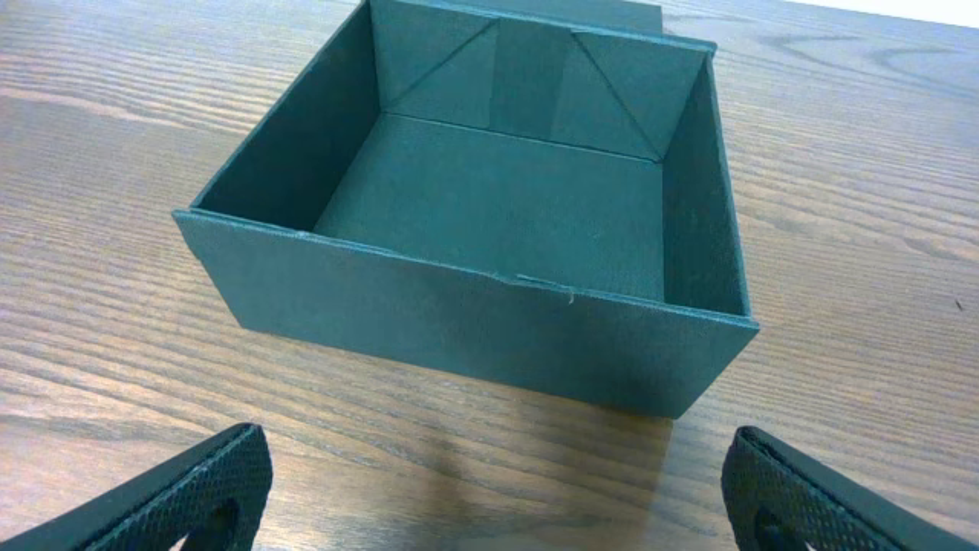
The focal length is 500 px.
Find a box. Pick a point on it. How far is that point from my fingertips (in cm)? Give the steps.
Where the fingertips would meet: pixel (488, 451), depth ≈ 9.5 cm
Box: pixel (461, 219), depth ≈ 28.4 cm
Ahead = object depth − fingertip depth = 28.4 − 9.5 = 18.9 cm
Right of the fingertips ≈ -1.7 cm
Down from the fingertips ≈ -6.6 cm
Distance = √(ahead² + right² + down²) = √(18.9² + (-1.7)² + (-6.6)²) = 20.1 cm
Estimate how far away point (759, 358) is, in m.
0.241
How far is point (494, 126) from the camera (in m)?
0.329
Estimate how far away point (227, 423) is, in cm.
20.7
